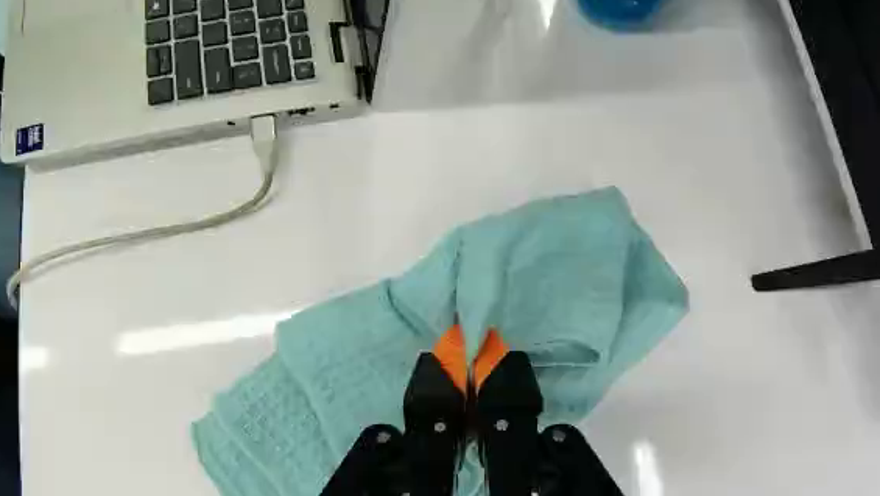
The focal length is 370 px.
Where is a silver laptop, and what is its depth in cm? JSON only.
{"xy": [178, 13], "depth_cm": 23.4}
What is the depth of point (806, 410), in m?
0.22
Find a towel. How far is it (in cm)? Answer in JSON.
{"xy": [563, 273], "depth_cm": 20.3}
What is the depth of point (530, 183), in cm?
23.9
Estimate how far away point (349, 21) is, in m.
0.24
